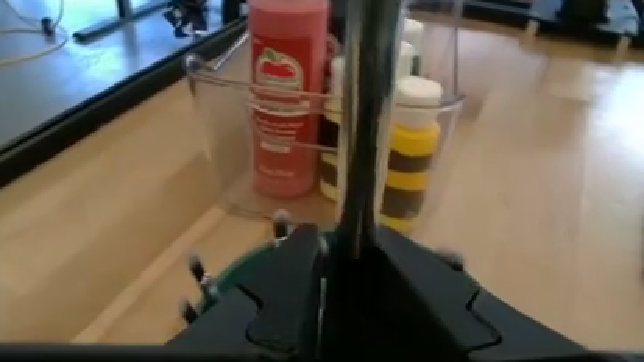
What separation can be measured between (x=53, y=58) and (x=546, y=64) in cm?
248.3

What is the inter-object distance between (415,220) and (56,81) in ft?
7.660

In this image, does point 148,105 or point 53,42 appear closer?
point 148,105

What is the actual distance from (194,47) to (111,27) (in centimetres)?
254.5

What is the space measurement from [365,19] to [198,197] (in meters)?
0.303

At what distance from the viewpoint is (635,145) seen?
452mm

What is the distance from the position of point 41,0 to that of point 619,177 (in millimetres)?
3512

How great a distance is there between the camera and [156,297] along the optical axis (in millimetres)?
288

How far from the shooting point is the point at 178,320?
0.910ft

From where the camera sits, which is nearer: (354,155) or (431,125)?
(354,155)

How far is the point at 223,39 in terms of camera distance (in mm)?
568

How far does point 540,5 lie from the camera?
0.672m

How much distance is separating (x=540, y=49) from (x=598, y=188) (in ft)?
0.937

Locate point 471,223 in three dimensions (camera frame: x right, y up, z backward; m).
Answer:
(0.103, -0.029, -0.357)

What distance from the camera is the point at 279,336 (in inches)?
2.42

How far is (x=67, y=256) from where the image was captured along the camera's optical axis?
308 millimetres

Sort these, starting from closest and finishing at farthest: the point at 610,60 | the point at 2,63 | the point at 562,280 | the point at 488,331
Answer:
the point at 488,331 < the point at 562,280 < the point at 610,60 < the point at 2,63

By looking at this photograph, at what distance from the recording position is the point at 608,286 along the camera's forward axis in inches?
12.52

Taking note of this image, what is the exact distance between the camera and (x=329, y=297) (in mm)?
90

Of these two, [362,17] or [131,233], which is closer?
[362,17]

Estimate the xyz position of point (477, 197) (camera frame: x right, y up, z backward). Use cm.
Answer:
(11.5, -1.2, -38.2)

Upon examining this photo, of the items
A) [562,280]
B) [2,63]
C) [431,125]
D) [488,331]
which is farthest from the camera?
[2,63]

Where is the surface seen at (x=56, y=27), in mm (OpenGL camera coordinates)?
(-1501, 868, -2724)
